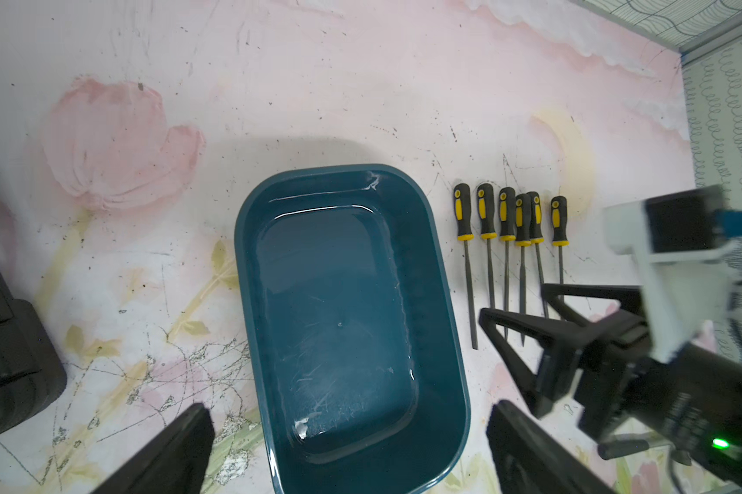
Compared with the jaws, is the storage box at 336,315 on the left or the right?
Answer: Left.
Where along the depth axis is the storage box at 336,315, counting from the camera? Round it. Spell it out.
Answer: Twenty-eight centimetres.
